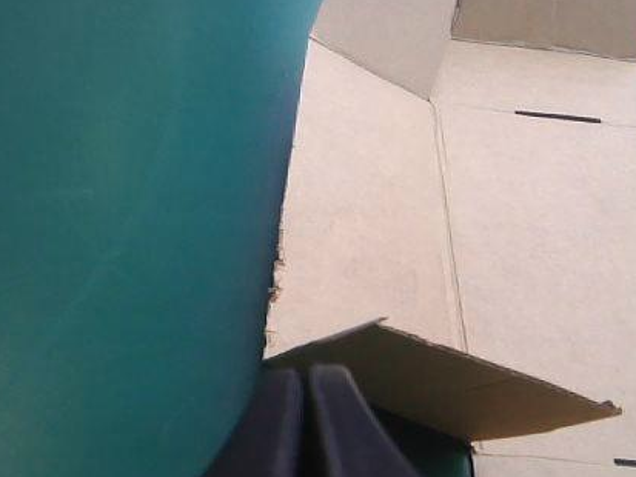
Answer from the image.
Q1. Which one's further back, point 499,433 or point 370,454? Return JSON.
A1. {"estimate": "point 499,433"}

Q2. depth of point 448,102 relative to point 502,228, how much more
I need it in meters. Return JSON.
A2. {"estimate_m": 0.109}

Q3. Estimate the real-world distance between point 448,102 and point 370,454. I need it in meters. Return JSON.
A3. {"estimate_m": 0.486}

Q4. From this vantage point, how far off is point 207,162, in meters? Return JSON.
A4. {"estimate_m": 0.464}

Q5. Say the depth of point 405,154. I need it in meters. Return JSON.
A5. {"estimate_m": 0.484}

Q6. Give me the range from the camera to point 71,119. I need it in meters. Return JSON.
A6. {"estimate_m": 0.484}

